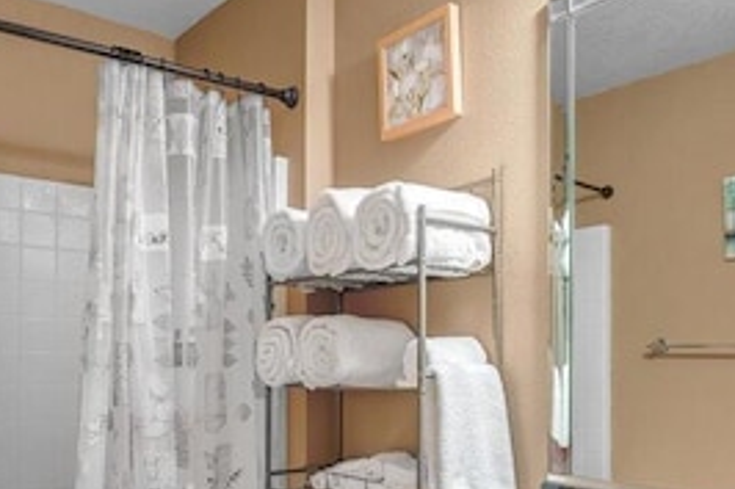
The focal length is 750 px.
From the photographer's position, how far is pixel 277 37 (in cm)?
227

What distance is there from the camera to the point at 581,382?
4.76ft

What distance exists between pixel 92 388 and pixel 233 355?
1.20 feet

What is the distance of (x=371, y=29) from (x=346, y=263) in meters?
0.76

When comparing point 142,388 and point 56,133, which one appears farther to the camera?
point 56,133

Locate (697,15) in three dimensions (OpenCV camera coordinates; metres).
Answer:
(0.57, -0.38, 1.38)

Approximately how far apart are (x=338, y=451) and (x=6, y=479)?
3.65 feet

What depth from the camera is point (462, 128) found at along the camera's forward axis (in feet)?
5.81

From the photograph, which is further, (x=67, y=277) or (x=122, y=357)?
(x=67, y=277)

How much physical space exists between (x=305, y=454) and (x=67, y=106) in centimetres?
144

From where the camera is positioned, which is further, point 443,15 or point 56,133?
point 56,133

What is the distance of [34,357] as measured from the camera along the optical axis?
94.7 inches

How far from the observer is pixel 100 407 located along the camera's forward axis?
1.71m

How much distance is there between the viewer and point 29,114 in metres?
2.50

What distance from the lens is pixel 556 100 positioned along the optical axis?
5.17ft

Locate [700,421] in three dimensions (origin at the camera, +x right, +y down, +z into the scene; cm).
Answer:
(57, 31, 126)

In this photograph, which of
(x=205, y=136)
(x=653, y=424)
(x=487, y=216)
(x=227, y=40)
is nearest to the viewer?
(x=653, y=424)

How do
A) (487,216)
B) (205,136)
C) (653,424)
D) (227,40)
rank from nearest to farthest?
(653,424), (487,216), (205,136), (227,40)

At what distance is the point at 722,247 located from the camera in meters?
1.29

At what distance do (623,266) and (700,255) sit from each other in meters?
0.15

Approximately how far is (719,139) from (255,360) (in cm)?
115

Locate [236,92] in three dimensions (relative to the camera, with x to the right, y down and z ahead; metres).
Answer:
(-0.38, -0.42, 2.25)

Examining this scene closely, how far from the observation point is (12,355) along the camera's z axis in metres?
2.36
